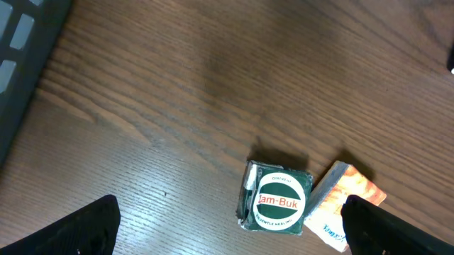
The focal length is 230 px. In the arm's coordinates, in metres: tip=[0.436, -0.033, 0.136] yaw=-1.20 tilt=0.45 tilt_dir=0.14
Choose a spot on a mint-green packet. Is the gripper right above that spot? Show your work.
Mint-green packet: at (277, 187)
Where the gripper would land: (212, 157)
Error right in the picture ≈ 0.060 m
Error up in the picture ≈ -0.024 m
Picture right, in the arm's axes = (cos(yaw), sin(yaw)) = (cos(-1.20), sin(-1.20)) = (0.362, -0.932)
Picture up, in the arm's axes = (-sin(yaw), cos(yaw)) = (0.932, 0.362)
Move = error right × picture right + error up × picture up = 0.060 × (0.362, -0.932) + (-0.024) × (0.932, 0.362) = (-0.001, -0.065) m
Target = tip + move = (0.436, -0.033) + (-0.001, -0.065) = (0.435, -0.098) m
Length of the move = √((-0.001)² + (-0.065)²) = 0.065 m
Lined up (within 0.02 m)? 0.065 ≥ 0.02, so no
